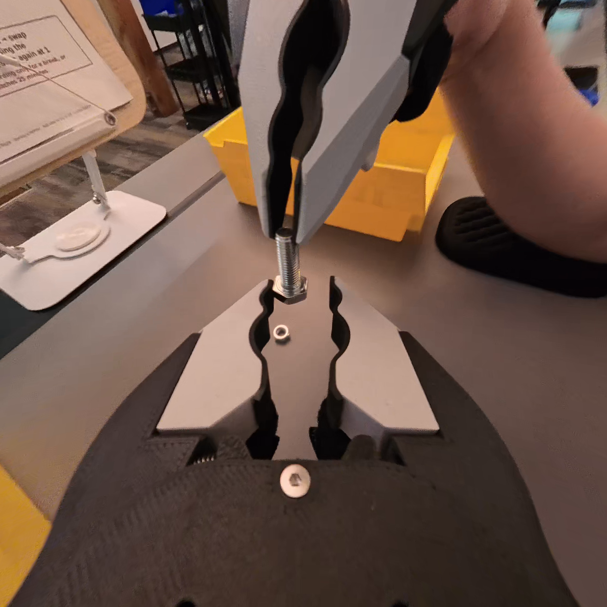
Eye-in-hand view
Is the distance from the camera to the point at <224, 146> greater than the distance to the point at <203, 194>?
No

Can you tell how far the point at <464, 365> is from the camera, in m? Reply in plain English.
The depth is 0.241m.

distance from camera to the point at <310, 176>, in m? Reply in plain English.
0.088m from the camera.

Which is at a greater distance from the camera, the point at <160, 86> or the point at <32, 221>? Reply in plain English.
That would be the point at <160, 86>.

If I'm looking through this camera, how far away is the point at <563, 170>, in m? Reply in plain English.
Close to 0.206m.

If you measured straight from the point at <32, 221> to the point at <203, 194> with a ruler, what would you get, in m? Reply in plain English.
roughly 2.118m

